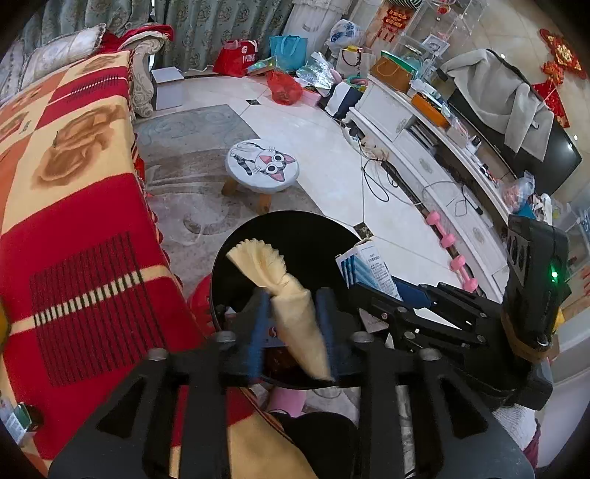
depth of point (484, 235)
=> 38.5 in
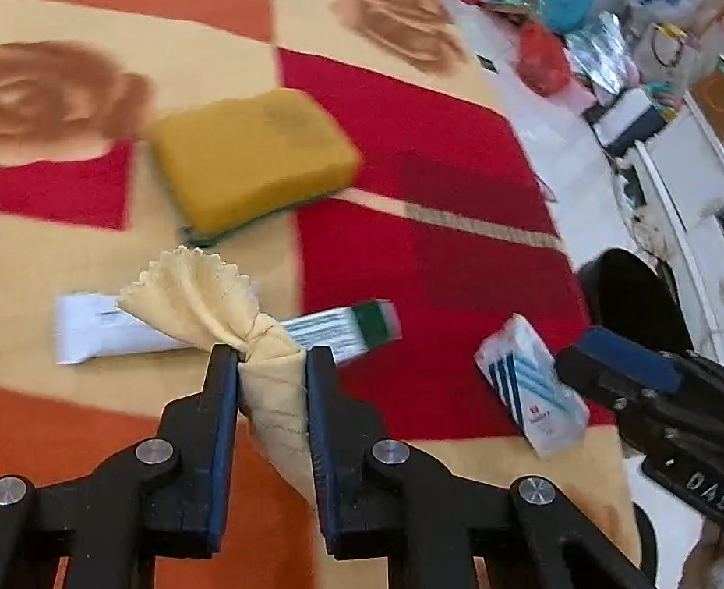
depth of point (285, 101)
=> 9.6 in
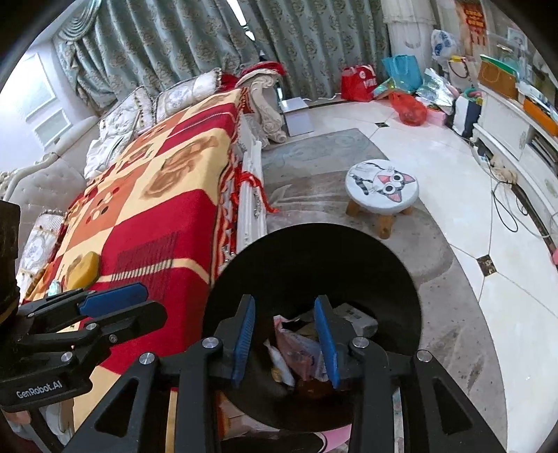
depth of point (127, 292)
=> 5.2 in
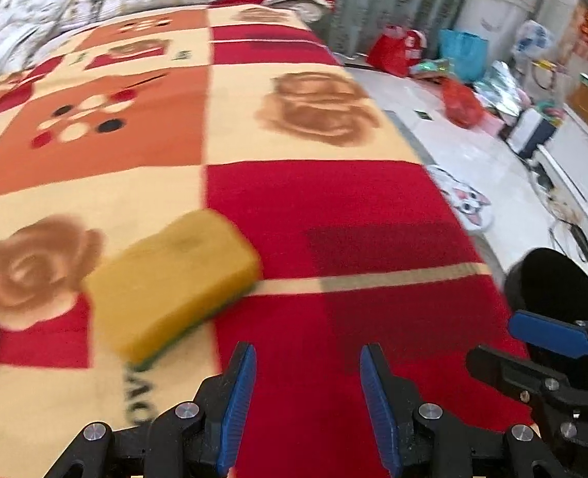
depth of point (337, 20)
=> 67.0 in
